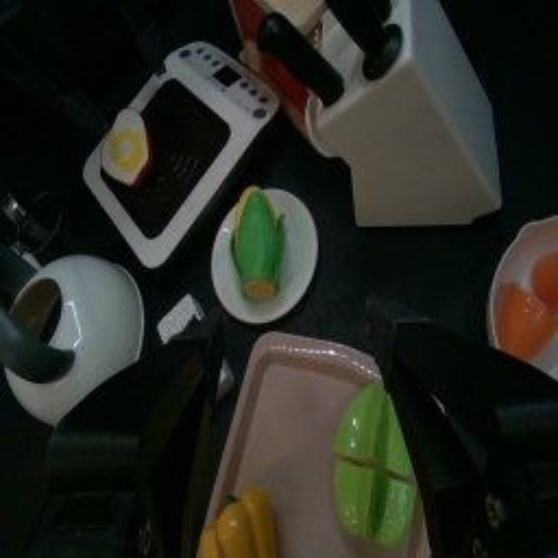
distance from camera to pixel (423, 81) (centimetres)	20.3
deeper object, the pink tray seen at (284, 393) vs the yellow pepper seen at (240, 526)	pink tray
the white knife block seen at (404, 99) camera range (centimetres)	21.2
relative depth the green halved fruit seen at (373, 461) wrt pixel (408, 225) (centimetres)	-7.8
